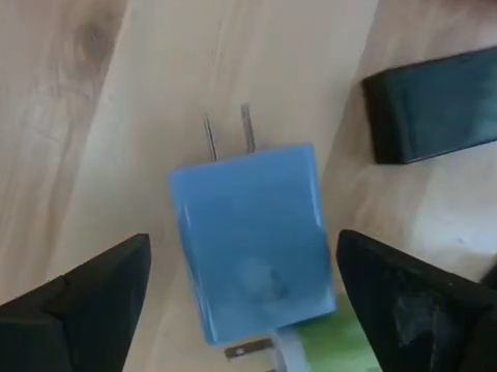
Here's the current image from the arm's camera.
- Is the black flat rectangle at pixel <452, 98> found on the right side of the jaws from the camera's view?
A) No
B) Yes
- B
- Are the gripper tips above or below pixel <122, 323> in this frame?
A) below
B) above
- B
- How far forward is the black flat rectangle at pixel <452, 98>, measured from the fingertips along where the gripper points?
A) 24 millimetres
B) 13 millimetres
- A
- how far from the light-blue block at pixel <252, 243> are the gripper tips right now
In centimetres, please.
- 1.2 centimetres
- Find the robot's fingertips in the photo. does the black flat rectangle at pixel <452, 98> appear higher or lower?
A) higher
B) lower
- A
